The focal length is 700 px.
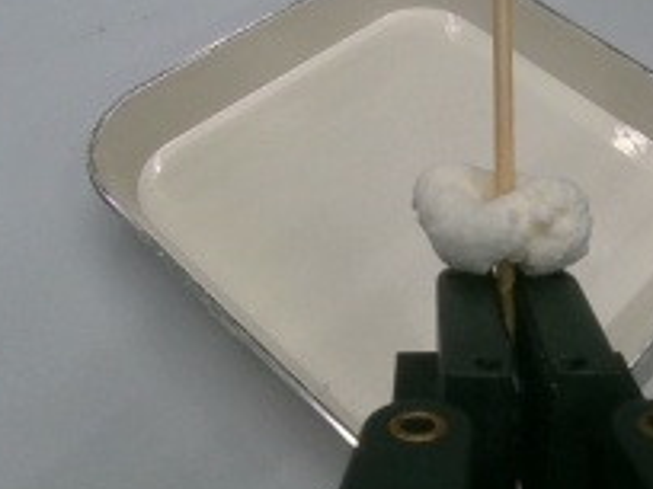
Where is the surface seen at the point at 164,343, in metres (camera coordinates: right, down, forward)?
(-0.040, 0.025, 0.180)

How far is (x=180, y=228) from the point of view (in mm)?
199

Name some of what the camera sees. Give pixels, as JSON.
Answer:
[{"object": "thin wooden skewer", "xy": [500, 68]}]

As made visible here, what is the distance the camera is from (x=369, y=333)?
178 millimetres

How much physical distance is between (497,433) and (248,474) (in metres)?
0.099

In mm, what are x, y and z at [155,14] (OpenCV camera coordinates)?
(-58, -79, 254)

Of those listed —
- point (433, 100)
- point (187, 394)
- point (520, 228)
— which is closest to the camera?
point (520, 228)

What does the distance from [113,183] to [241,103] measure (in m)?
0.051

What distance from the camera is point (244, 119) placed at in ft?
0.729

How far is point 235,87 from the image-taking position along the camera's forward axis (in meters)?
0.224

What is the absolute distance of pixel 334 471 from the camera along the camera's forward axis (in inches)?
6.29

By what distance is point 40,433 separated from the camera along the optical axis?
16.8 cm

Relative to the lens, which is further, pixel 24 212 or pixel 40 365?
pixel 24 212

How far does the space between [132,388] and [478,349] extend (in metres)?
0.115

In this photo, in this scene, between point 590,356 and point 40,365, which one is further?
point 40,365

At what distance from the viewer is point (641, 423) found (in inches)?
2.49

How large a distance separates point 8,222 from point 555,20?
0.177 meters

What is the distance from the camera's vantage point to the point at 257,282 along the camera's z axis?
0.188m
